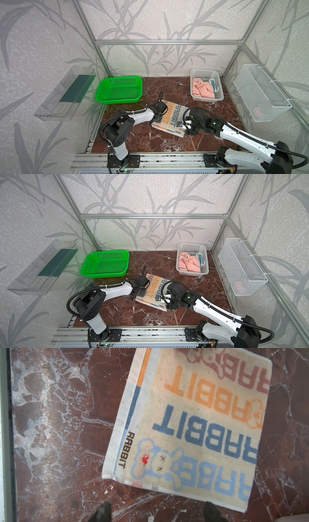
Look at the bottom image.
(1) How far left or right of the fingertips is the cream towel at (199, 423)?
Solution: 7.5 centimeters to the right
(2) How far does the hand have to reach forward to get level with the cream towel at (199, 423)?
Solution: 15.1 centimeters
